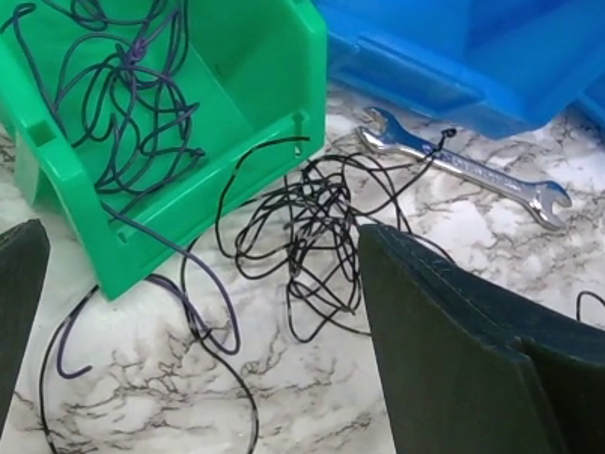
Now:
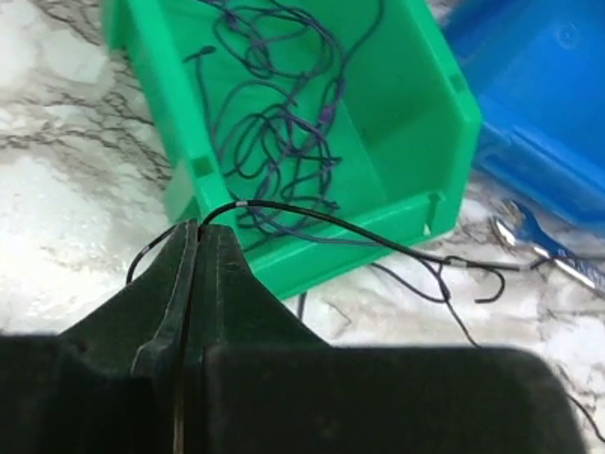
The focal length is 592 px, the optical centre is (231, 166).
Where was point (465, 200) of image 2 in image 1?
[329, 116]
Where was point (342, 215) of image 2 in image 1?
[209, 157]
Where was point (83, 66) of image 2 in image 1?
out of view
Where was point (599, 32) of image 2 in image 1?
out of view
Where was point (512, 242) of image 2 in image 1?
[380, 148]
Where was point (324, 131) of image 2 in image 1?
[171, 73]
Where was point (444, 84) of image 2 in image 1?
out of view
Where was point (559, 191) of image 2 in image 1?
[412, 88]
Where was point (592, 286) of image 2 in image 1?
[458, 172]
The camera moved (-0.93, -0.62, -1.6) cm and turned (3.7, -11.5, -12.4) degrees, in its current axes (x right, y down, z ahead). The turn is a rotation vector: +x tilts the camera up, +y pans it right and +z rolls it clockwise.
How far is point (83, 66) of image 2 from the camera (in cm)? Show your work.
Same point in image 1: out of view, so can't triangulate
Estimated depth ≈ 28.5 cm
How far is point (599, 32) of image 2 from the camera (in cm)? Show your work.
Same point in image 1: out of view, so can't triangulate
Estimated depth ≈ 35.5 cm
